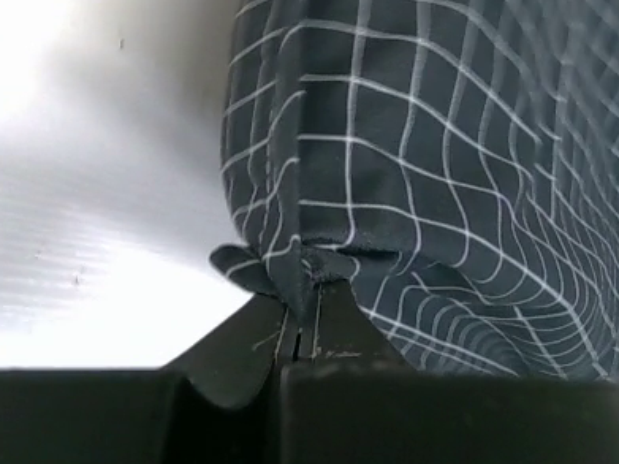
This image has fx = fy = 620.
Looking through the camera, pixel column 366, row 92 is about 22.0 cm away.
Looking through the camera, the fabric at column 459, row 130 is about 25.6 cm away.
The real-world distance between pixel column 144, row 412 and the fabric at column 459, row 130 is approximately 23.7 cm.
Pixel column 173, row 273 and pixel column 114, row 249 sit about 3.2 cm from each other.
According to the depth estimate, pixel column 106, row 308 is 26.5 cm from the camera.
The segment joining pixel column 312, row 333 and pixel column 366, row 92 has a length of 14.3 cm.
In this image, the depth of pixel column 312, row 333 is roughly 9.4 cm.
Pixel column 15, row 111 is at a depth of 22.2 cm.
